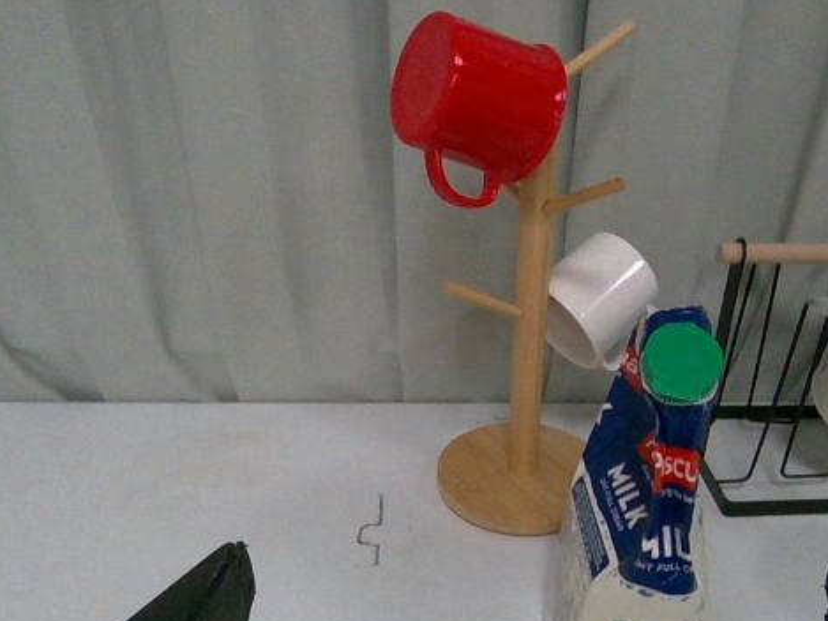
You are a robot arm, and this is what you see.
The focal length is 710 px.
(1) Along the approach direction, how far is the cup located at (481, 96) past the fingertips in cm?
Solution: 29.2
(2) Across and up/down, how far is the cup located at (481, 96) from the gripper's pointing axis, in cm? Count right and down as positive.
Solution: (0.1, -2.8)
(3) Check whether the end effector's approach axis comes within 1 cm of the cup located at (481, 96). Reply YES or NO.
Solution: NO.
